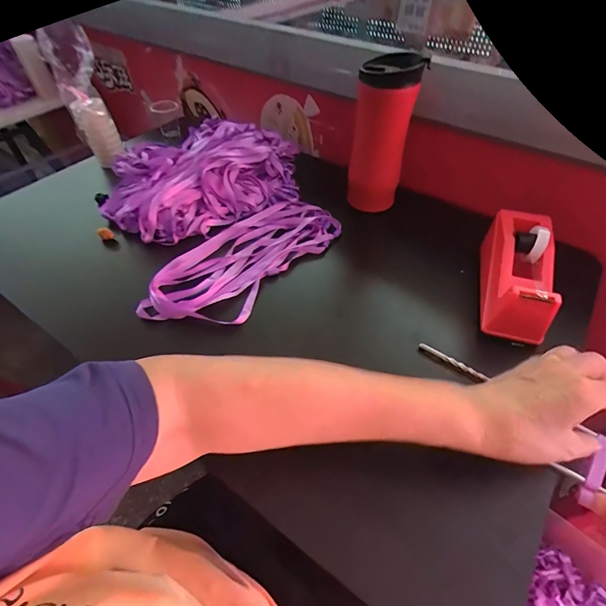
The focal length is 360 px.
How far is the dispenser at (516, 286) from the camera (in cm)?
40.3
